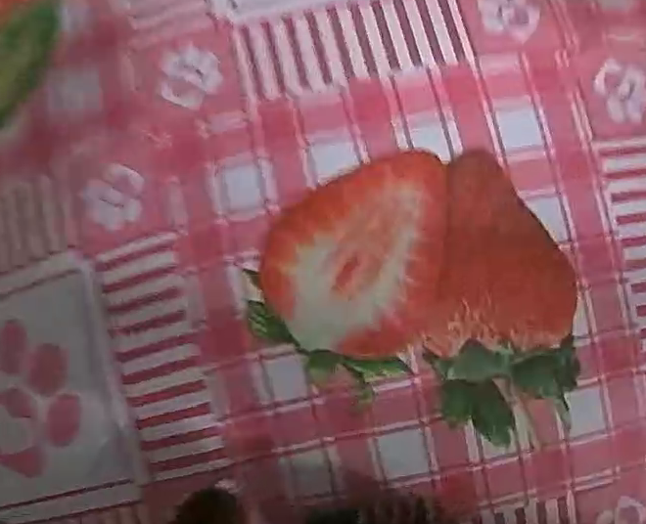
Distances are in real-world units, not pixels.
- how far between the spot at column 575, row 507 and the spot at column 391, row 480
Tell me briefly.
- Just about 59 mm.
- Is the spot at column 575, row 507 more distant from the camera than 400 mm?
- No.
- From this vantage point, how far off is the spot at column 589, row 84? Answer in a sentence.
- Its depth is about 172 mm.
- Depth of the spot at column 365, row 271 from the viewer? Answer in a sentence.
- I'd say 170 mm.
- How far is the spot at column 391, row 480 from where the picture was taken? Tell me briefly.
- Approximately 164 mm.
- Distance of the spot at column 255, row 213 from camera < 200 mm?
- Yes.
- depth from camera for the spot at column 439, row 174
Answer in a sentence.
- The spot at column 439, row 174 sits about 172 mm away.
